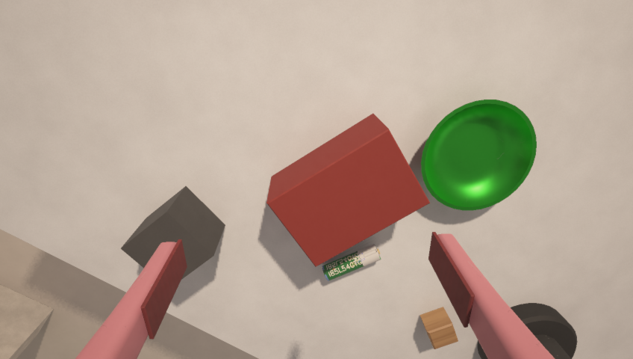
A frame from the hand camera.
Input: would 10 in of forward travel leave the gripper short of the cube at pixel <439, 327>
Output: no
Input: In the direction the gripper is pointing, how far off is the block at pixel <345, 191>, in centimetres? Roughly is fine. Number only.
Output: 13
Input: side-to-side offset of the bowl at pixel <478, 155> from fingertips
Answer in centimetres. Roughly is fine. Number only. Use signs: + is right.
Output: 14
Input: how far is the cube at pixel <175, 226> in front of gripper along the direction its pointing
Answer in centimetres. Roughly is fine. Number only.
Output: 13
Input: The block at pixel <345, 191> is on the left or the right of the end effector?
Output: right
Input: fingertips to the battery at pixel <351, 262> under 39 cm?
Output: yes
